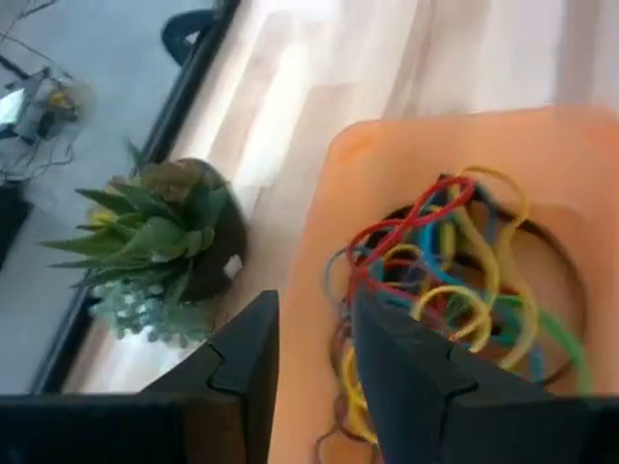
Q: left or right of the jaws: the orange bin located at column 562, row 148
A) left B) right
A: B
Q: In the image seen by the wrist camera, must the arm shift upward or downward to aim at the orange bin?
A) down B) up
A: B
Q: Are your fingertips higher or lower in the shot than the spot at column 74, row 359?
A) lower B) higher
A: B
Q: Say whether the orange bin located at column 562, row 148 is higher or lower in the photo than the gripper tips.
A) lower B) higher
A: B
